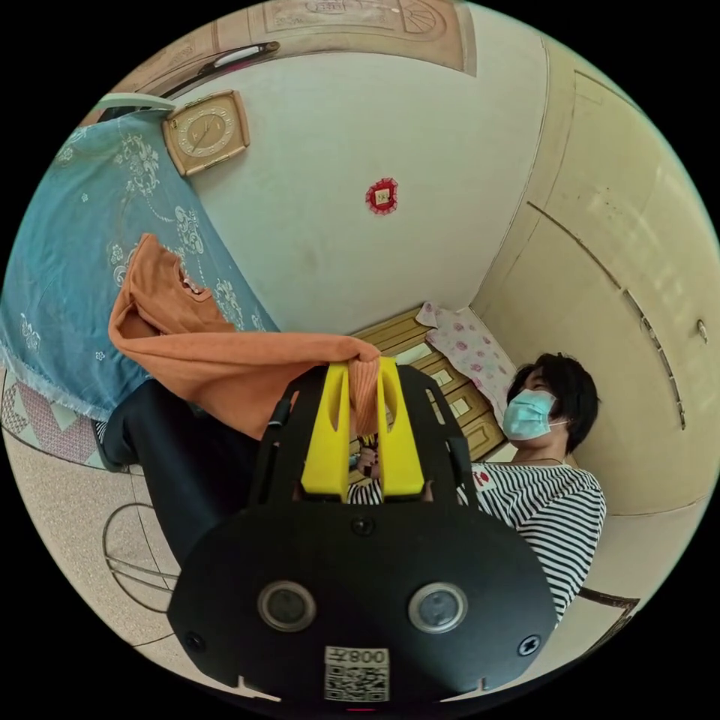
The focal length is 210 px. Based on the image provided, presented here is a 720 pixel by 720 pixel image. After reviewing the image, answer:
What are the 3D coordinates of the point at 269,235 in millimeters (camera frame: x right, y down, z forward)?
(-658, -918, 1232)

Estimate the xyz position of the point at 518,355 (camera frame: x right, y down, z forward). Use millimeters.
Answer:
(2303, -151, 2609)

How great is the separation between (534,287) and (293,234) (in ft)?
8.941

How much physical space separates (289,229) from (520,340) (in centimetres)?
309.4

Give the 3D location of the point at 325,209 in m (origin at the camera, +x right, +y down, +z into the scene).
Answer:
(-0.264, -1.114, 1.243)

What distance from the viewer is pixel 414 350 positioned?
249.1 centimetres

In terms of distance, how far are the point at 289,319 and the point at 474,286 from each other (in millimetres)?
2707

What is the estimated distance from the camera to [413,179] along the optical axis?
3.969 ft

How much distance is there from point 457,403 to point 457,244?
1.785 meters

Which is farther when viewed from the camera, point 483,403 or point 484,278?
point 484,278

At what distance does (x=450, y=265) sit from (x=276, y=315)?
6.738 ft

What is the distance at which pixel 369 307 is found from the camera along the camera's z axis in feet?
7.897

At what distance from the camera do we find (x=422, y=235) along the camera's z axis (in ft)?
5.680

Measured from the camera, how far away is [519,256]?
2.018m

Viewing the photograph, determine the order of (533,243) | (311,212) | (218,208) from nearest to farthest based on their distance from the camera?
(218,208) < (311,212) < (533,243)

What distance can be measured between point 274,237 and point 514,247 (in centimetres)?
275.0

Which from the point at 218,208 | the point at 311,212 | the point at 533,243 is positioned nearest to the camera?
the point at 218,208

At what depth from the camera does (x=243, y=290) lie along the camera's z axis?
4.204ft

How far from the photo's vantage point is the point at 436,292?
264.0 centimetres

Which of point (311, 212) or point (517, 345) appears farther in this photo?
point (517, 345)

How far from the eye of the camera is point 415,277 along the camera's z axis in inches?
88.14

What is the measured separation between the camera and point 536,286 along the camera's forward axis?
1957mm

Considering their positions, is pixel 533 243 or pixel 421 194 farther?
pixel 533 243
